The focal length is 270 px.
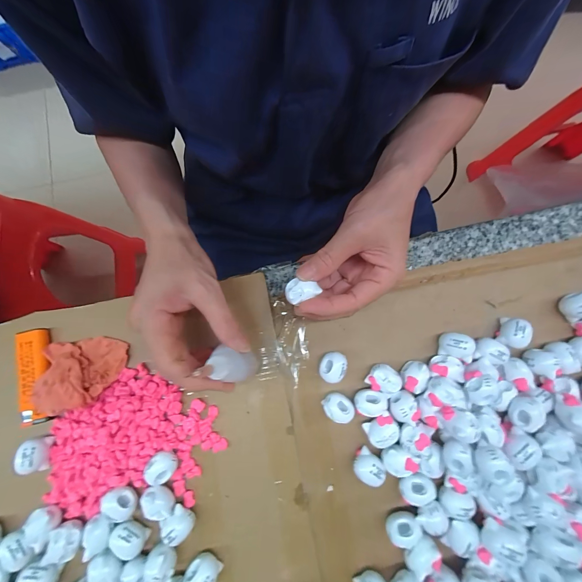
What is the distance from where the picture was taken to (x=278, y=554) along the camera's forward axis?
0.704ft

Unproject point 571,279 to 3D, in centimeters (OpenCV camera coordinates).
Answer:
(26.1, -1.1, 25.0)

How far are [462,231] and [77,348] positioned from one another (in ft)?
1.236

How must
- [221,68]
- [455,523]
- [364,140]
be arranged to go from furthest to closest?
[364,140] → [455,523] → [221,68]

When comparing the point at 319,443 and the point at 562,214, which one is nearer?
the point at 319,443

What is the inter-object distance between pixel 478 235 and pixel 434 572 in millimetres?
282

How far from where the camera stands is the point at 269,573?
0.212m

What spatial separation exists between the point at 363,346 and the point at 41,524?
290 millimetres

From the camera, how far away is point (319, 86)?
0.628ft

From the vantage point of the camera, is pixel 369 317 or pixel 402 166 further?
pixel 369 317

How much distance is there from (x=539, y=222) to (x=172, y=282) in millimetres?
344

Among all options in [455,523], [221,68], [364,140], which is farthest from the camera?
[364,140]

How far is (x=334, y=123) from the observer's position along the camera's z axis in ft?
0.738

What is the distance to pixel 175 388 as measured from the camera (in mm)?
237

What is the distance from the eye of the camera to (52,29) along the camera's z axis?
0.176m

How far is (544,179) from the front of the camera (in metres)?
1.037

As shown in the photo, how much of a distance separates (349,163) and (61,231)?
755mm

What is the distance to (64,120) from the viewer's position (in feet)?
3.696

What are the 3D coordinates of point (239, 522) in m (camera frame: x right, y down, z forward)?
(-0.042, 0.191, 0.221)

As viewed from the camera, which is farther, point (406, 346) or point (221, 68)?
point (406, 346)

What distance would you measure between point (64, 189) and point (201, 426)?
128.8 centimetres

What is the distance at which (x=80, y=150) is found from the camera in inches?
44.78

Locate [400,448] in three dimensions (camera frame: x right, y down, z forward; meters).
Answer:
(0.086, 0.124, 0.212)
